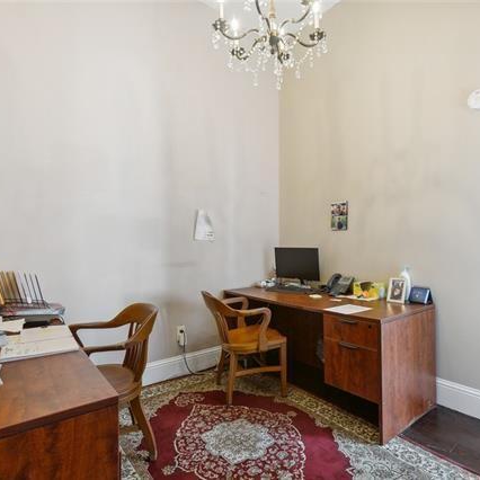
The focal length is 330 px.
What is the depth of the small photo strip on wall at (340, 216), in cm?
306.6
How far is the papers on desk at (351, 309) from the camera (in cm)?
224.2
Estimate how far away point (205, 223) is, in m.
3.066
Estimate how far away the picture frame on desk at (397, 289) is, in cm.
247.3
